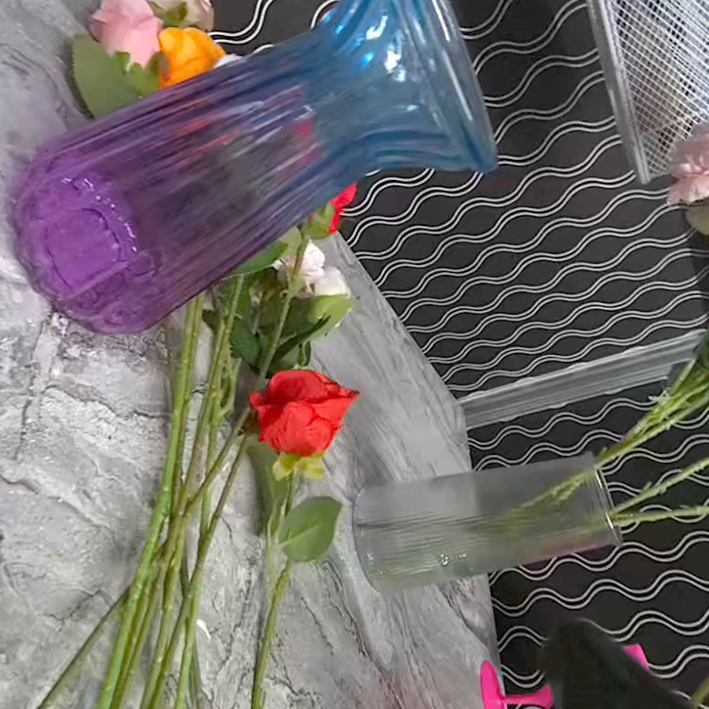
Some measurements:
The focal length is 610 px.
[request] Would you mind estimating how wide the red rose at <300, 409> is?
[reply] In reality, the red rose at <300, 409> is 2.3 in wide.
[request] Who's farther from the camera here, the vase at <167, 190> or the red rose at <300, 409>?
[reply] Between the vase at <167, 190> and the red rose at <300, 409>, the one lying at greater depth is the red rose.
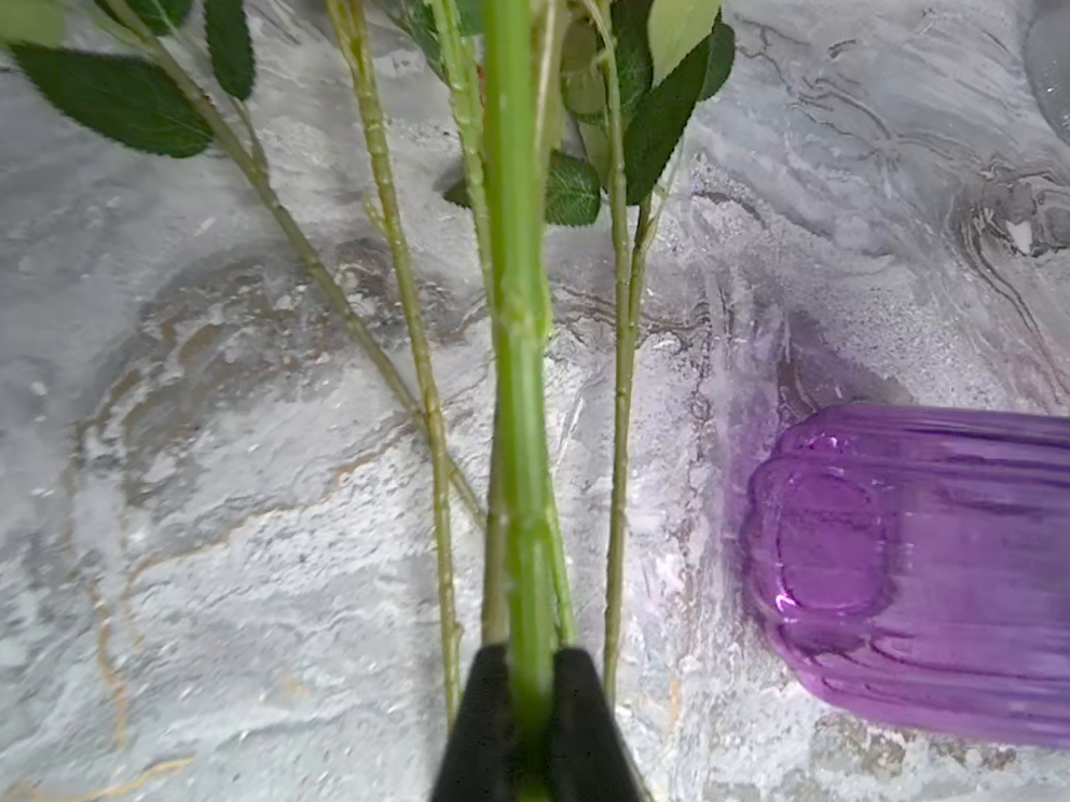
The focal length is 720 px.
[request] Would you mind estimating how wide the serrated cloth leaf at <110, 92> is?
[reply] In reality, the serrated cloth leaf at <110, 92> is 0.9 in wide.
